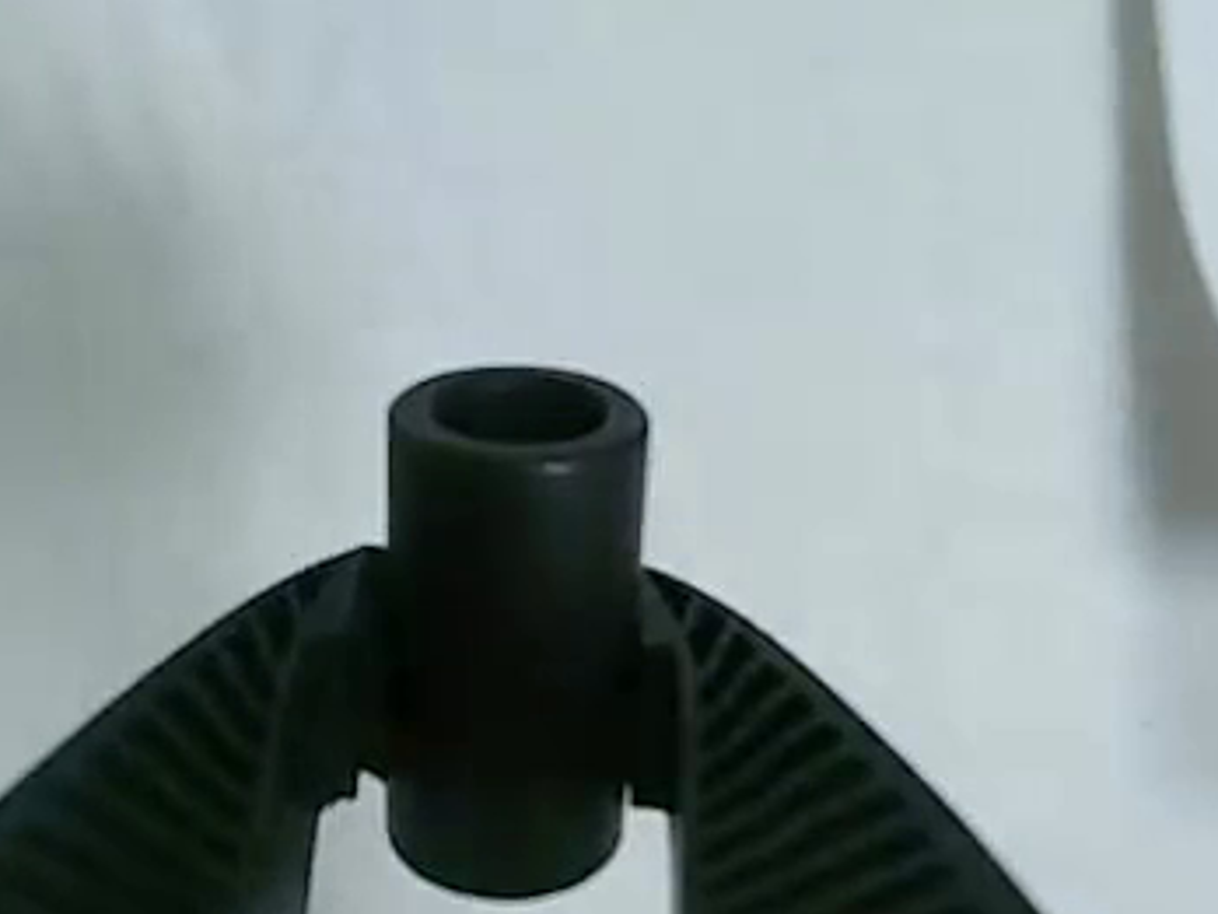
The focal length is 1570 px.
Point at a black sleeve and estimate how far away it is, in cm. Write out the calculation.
Location: (512, 565)
Edge pixels: (520, 899), (537, 371)
Apparent size = sqrt((537 - 520)^2 + (899 - 371)^2) = 528 px
Physical size: about 4.4 cm
Depth = focal length * physical size / apparent size = 1570 * 4.4 / 528 = 13.1 cm
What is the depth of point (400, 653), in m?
0.129
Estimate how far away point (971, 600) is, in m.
0.181
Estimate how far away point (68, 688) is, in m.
0.175
